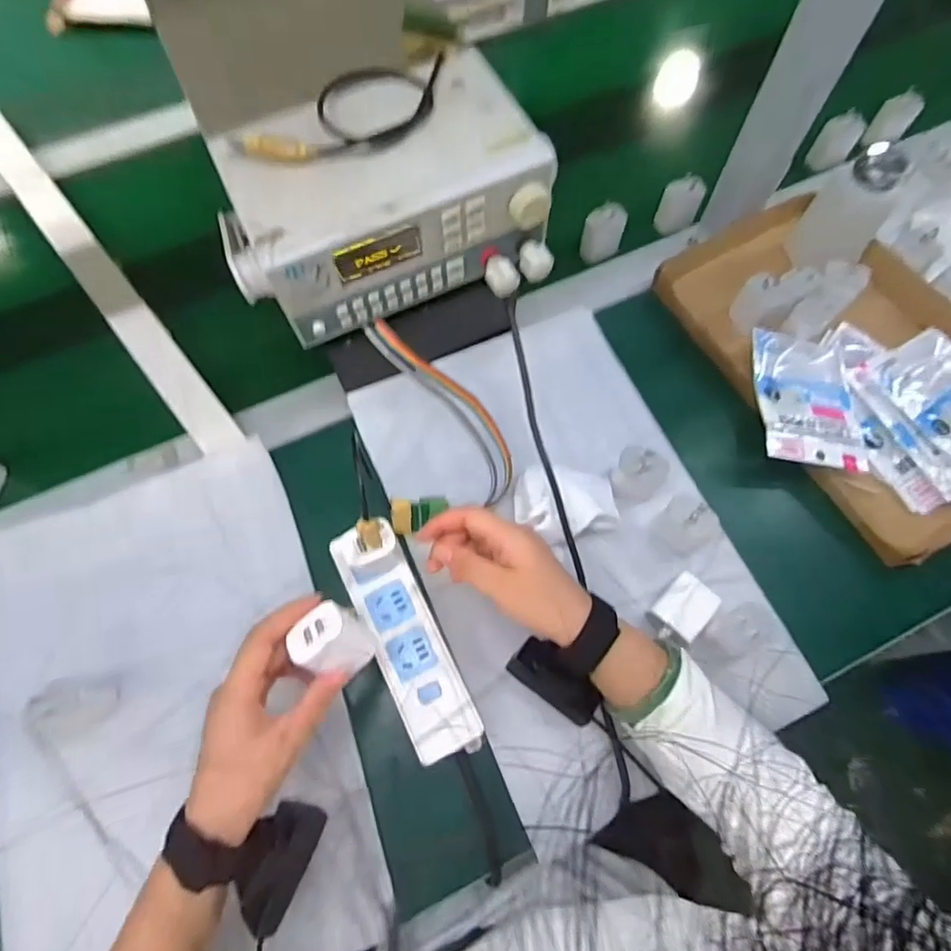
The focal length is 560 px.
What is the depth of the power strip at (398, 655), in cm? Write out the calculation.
Edge pixels: (357, 524), (455, 753)
Real span: about 20.5 cm
Span in pixels = sqrt((455 - 357)^2 + (753 - 524)^2) = 249 px
Distance from the camera = focal length * real span / span in pixels = 560 * 20.5 / 249 = 46.1 cm
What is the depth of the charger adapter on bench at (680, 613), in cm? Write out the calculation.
Edge pixels: (704, 583), (658, 637)
Real span: about 5.9 cm
Span in pixels = sqrt((704 - 658)^2 + (637 - 583)^2) = 71 px
Distance from the camera = focal length * real span / span in pixels = 560 * 5.9 / 71 = 46.5 cm
